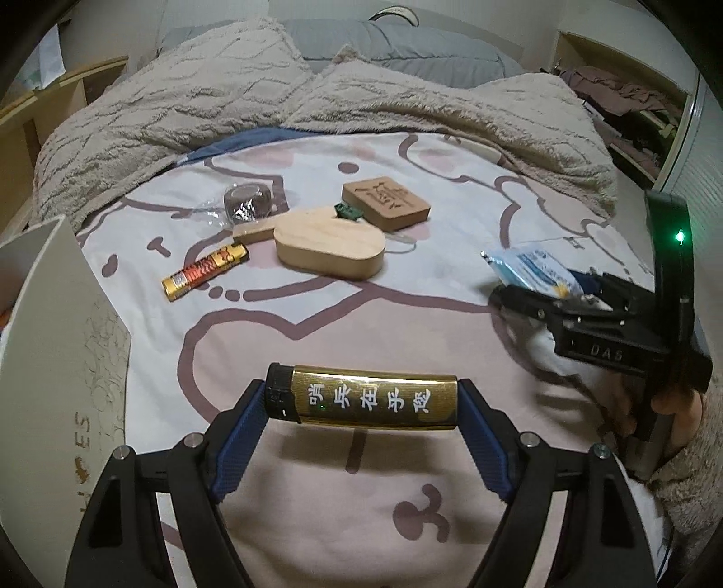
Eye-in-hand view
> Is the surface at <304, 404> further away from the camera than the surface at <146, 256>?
No.
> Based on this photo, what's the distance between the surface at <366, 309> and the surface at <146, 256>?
0.215m.
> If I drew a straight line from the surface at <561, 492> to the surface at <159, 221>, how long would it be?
0.430m.
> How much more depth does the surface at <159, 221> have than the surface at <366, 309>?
0.040m.
